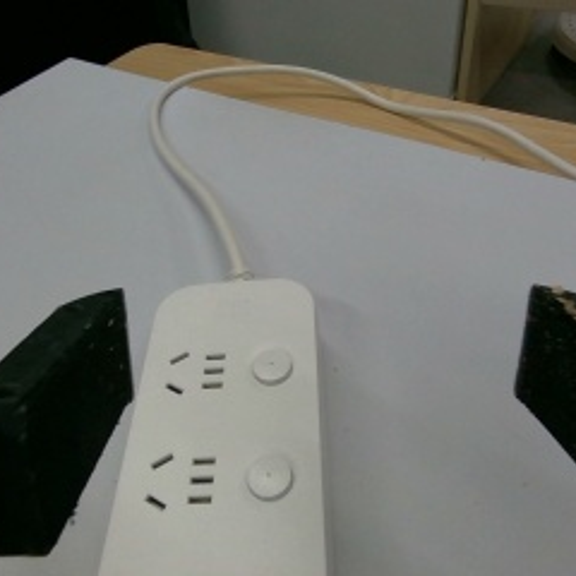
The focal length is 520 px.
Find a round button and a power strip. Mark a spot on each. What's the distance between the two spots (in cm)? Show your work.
Round button: pixel (270, 474), depth ≈ 16.3 cm
Power strip: pixel (222, 500), depth ≈ 16.1 cm
Offset across the image ≈ 1.7 cm
Depth offset = 16.3 − 16.1 = 0.2 cm
Distance = √(offset across the image² + depth offset²) = √(1.7² + 0.2²) = 1.7 cm
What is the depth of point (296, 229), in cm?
30.0
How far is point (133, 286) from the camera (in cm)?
28.3
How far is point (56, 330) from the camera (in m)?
0.08
